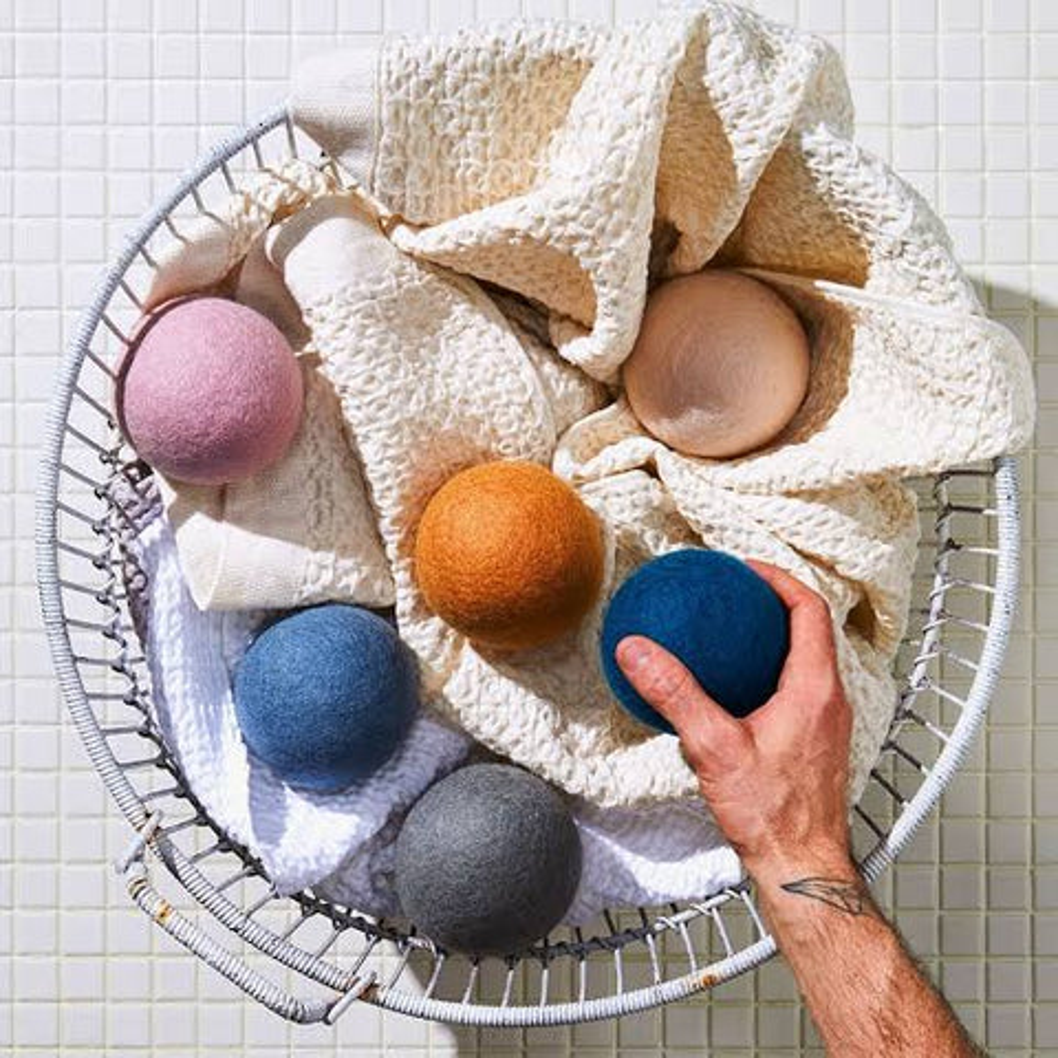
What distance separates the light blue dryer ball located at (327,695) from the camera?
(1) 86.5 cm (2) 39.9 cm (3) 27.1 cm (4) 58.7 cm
(1)
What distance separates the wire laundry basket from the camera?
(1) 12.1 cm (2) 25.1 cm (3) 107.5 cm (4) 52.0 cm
(3)
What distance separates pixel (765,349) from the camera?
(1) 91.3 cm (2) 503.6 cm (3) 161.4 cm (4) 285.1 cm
(1)
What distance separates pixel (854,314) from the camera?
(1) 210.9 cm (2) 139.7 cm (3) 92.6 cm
(3)
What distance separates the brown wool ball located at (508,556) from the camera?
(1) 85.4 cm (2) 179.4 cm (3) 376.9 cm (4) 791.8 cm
(1)
